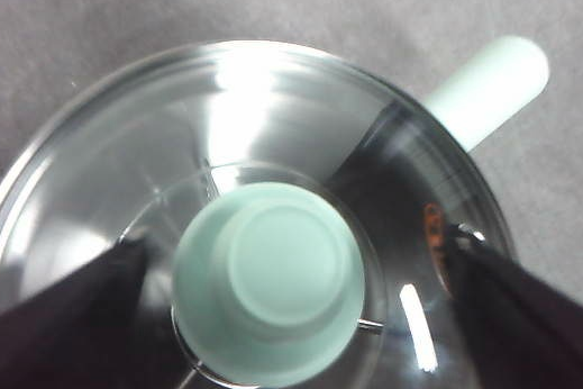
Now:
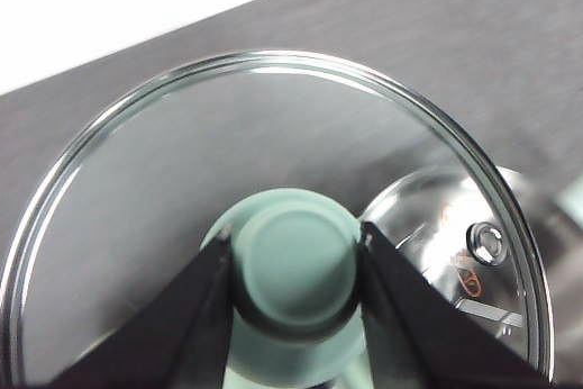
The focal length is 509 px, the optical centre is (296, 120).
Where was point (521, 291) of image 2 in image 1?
moved
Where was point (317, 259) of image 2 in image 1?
moved
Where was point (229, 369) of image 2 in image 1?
moved
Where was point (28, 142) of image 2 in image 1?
out of view
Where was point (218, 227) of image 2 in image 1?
moved
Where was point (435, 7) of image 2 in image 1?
out of view
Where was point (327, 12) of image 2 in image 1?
out of view
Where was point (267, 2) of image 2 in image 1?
out of view
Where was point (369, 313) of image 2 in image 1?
on the gripper
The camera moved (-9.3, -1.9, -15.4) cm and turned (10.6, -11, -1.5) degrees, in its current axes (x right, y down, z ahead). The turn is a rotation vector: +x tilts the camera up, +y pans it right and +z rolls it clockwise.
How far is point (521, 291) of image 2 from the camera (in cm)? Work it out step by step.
Same point in image 1: it moved, so can't triangulate
Estimated depth ≈ 15.4 cm
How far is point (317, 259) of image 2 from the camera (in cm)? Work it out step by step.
Same point in image 1: it moved, so can't triangulate
Estimated depth ≈ 10.7 cm
